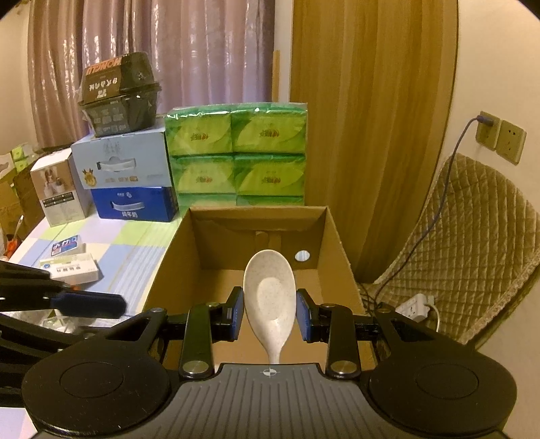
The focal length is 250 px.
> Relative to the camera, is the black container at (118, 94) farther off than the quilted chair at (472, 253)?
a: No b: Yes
a: No
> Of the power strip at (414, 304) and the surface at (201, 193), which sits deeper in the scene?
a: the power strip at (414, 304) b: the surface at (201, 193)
a: the power strip at (414, 304)
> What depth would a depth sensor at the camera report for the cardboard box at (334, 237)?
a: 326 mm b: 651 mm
a: 326 mm
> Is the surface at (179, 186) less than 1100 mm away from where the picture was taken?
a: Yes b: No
a: Yes
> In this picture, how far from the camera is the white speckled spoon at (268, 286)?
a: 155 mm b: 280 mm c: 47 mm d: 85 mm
a: 155 mm
